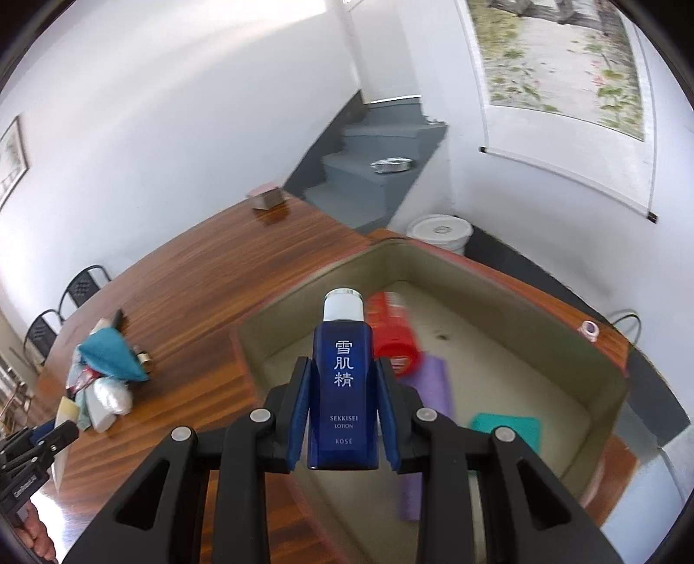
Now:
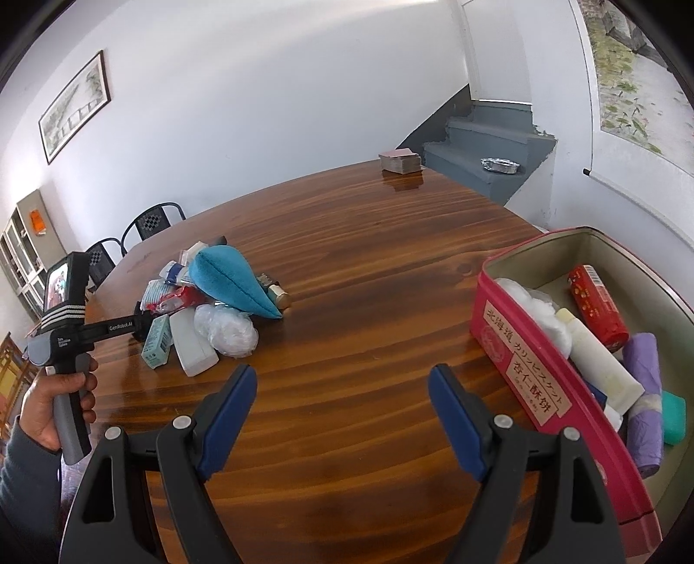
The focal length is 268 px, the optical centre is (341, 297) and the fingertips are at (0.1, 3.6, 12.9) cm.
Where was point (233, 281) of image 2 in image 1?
[106, 361]
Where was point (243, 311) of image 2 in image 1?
[122, 379]
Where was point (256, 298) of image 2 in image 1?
[125, 369]
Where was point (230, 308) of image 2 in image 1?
[112, 379]
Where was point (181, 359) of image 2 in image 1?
[93, 421]
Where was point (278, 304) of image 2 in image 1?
[144, 369]
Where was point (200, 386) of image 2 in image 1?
[110, 438]
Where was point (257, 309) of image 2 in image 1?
[129, 377]
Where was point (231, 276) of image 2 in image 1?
[104, 357]
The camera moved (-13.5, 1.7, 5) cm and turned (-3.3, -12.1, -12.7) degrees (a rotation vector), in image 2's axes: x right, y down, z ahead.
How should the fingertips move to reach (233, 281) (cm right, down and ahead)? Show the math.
Match in image 1: (106, 361)
Lens distortion: too large to triangulate
Depth ≈ 23.6 cm
Right of the camera ≈ -10.1 cm
Down from the camera ≈ -1.4 cm
Offset = (right, down, depth) − fingertips = (-10.1, -1.4, 23.6) − (0.1, 3.6, 12.9) = (-10.2, -5.0, 10.7) cm
Between the fingers? no
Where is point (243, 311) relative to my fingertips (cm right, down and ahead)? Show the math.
Match in image 1: (122, 379)
Lens distortion: too large to triangulate
Depth ≈ 23.7 cm
Right of the camera ≈ -9.0 cm
Down from the camera ≈ 1.4 cm
Offset = (right, down, depth) − fingertips = (-9.0, 1.4, 23.7) − (0.1, 3.6, 12.9) = (-9.1, -2.2, 10.8) cm
Between the fingers? no
